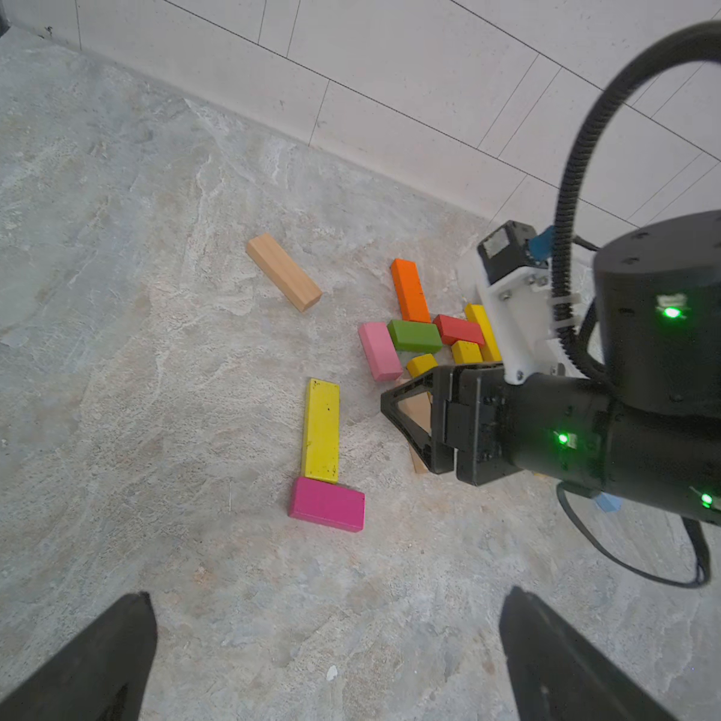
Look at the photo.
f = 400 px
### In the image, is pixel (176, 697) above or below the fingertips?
below

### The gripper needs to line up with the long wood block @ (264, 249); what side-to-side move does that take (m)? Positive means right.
-0.067

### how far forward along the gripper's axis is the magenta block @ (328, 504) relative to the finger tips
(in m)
0.175

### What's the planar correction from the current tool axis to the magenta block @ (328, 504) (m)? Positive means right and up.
-0.001, -0.135

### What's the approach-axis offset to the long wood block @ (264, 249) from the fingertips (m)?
0.355

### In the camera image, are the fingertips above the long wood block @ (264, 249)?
no

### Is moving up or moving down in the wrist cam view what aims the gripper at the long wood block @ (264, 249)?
up

